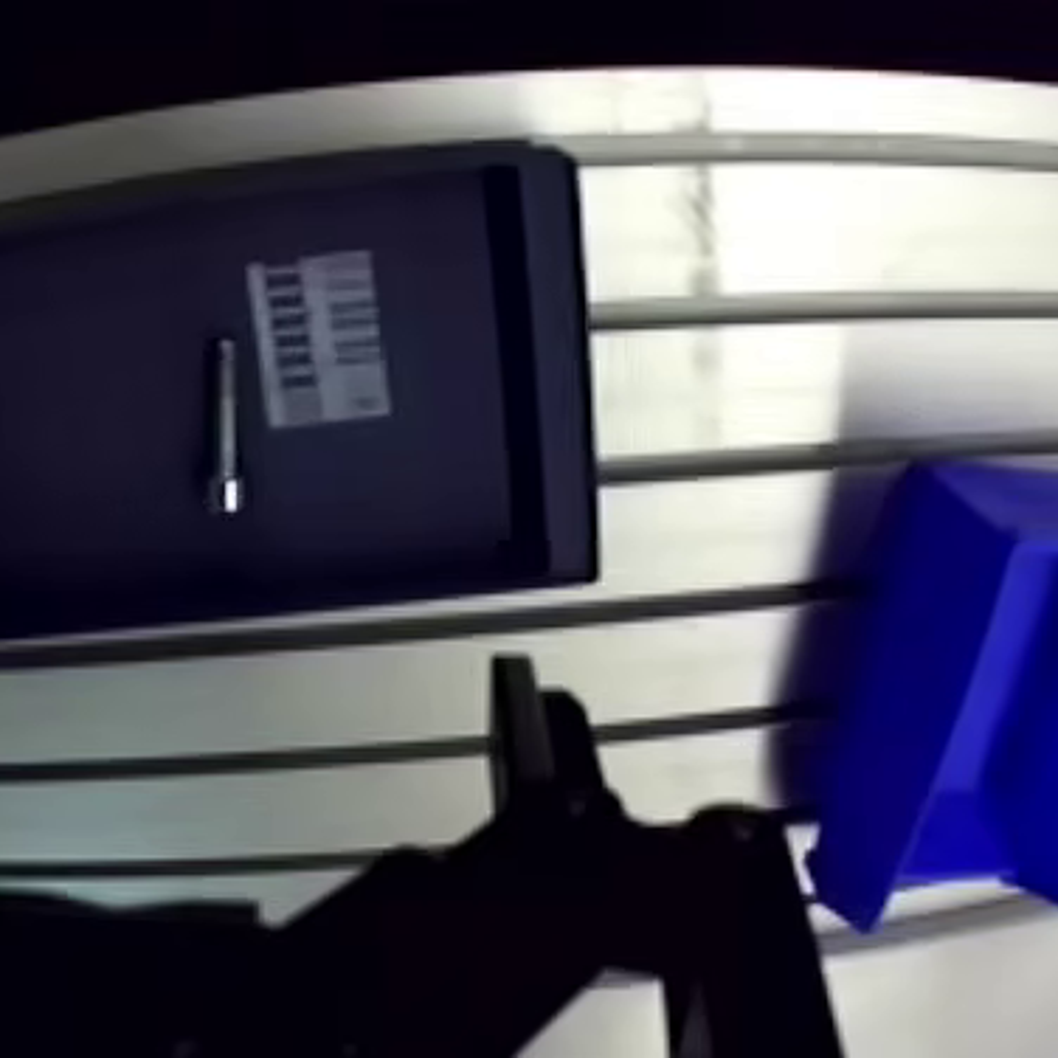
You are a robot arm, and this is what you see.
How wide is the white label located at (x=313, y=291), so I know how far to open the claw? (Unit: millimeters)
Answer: My estimate is 34 mm.
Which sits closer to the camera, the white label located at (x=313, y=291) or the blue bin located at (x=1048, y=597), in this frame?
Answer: Closer: the white label
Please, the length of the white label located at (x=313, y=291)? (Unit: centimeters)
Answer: Estimated 4.9 cm.
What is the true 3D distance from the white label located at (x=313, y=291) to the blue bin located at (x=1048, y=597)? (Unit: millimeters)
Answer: ~286 mm
